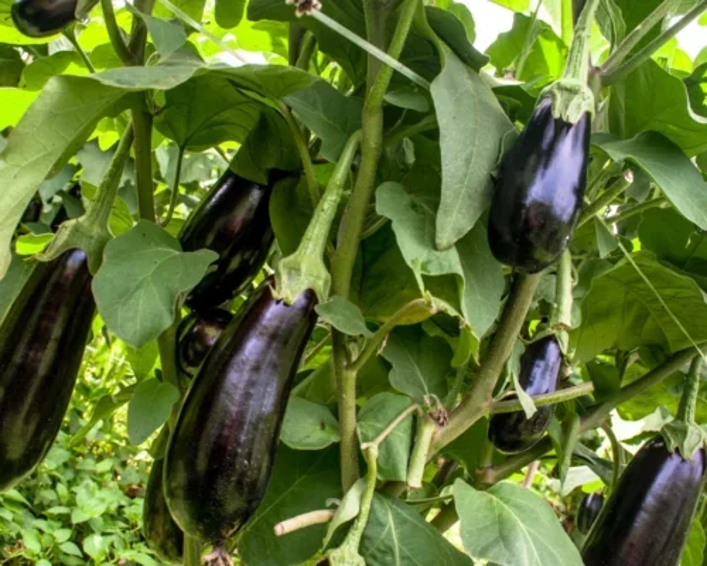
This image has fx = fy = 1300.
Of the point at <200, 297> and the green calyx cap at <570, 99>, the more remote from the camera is the point at <200, 297>.
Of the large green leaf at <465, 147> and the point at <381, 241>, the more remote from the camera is the point at <381, 241>.
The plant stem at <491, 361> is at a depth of 1022 mm.
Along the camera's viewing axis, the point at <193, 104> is 1088 mm out.
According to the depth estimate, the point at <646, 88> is 997 mm from the camera.
